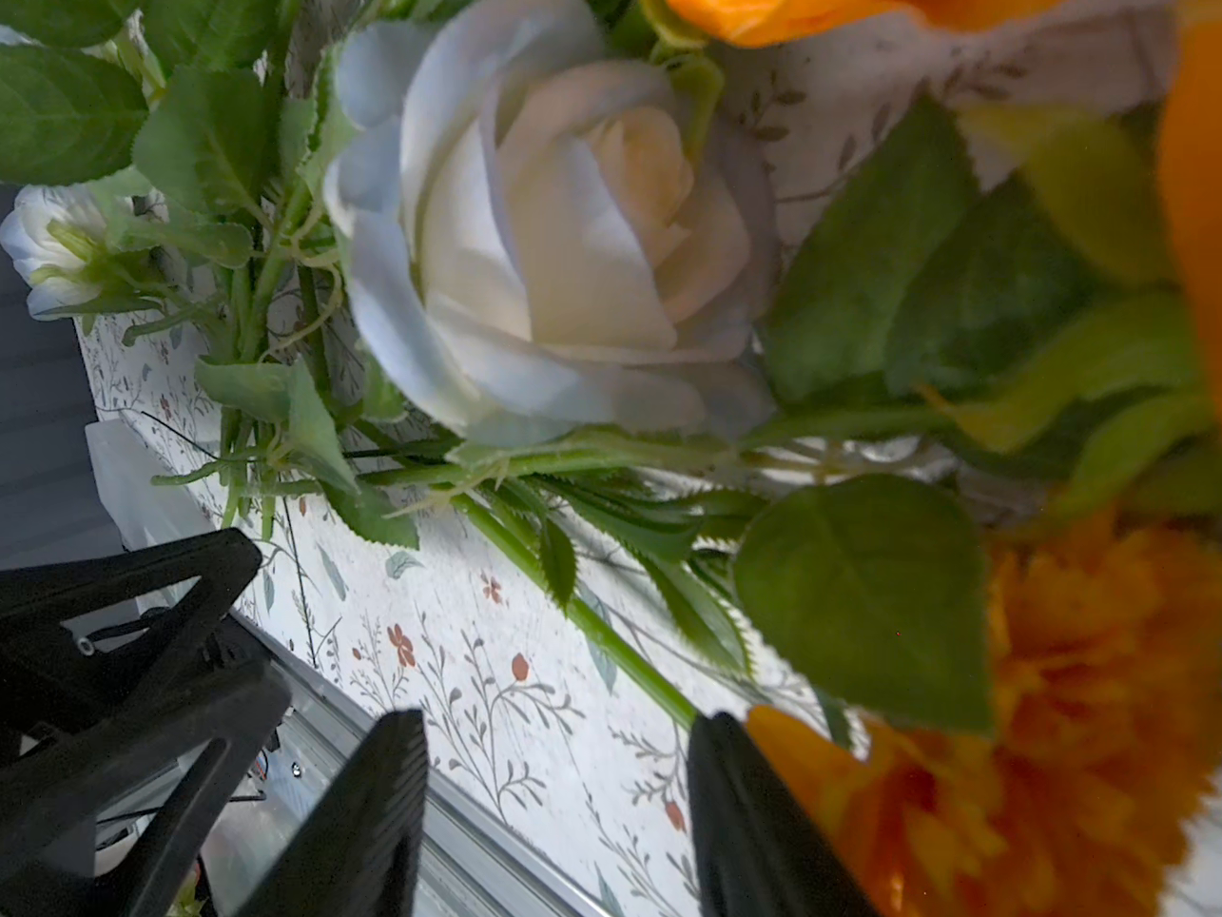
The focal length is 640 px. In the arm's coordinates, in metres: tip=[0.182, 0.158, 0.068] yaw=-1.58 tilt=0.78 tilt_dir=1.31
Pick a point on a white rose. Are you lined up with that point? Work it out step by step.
White rose: at (561, 263)
Where the gripper would land if lowered straight down: (740, 592)
Error right in the picture ~ -0.009 m
Error up in the picture ~ 0.065 m
Picture right, in the arm's axes = (cos(yaw), sin(yaw)) = (cos(-1.58), sin(-1.58)) = (-0.009, -1.000)
Picture up, in the arm's axes = (-sin(yaw), cos(yaw)) = (1.000, -0.009)
Move = error right * picture right + error up * picture up = -0.009 * (-0.009, -1.000) + 0.065 * (1.000, -0.009) = (0.065, 0.008) m
Target = tip + move = (0.182, 0.158) + (0.065, 0.008) = (0.247, 0.166) m
Length of the move = sqrt(0.065**2 + 0.008**2) = 0.065 m
Lined up (within 0.02 m)? 0.065 >= 0.02, so no
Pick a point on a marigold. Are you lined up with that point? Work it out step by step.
Marigold: at (1099, 603)
Where the gripper would land if lowered straight down: (740, 592)
Error right in the picture ~ 0.053 m
Error up in the picture ~ 0.027 m
Picture right, in the arm's axes = (cos(yaw), sin(yaw)) = (cos(-1.58), sin(-1.58)) = (-0.009, -1.000)
Picture up, in the arm's axes = (-sin(yaw), cos(yaw)) = (1.000, -0.009)
Move = error right * picture right + error up * picture up = 0.053 * (-0.009, -1.000) + 0.027 * (1.000, -0.009) = (0.027, -0.053) m
Target = tip + move = (0.182, 0.158) + (0.027, -0.053) = (0.209, 0.105) m
Length of the move = sqrt(0.027**2 + (-0.053)**2) = 0.059 m
Lined up (within 0.02 m)? 0.059 >= 0.02, so no
